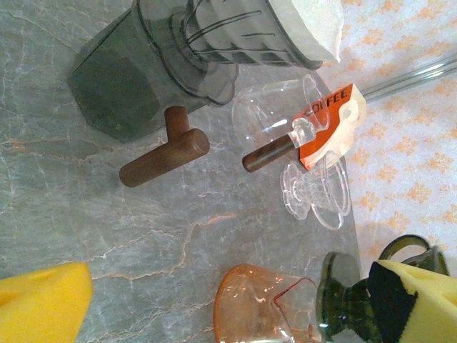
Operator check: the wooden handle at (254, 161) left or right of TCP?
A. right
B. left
A. right
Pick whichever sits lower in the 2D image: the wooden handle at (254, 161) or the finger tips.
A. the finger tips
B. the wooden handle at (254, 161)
A. the finger tips
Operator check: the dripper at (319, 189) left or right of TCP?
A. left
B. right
B. right
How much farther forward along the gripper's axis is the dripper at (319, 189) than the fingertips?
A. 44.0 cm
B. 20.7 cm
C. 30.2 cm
C. 30.2 cm
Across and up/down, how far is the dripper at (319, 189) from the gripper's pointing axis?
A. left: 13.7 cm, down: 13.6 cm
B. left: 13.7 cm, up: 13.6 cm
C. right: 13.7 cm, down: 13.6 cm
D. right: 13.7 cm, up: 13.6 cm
C. right: 13.7 cm, down: 13.6 cm
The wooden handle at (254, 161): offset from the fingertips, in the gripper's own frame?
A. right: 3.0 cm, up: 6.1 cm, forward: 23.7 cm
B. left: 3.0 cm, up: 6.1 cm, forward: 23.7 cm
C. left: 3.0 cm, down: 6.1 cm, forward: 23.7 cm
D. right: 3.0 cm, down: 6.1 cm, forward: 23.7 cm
D. right: 3.0 cm, down: 6.1 cm, forward: 23.7 cm
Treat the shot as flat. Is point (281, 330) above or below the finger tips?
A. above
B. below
B. below
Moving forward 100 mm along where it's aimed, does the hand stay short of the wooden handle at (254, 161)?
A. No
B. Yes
B. Yes
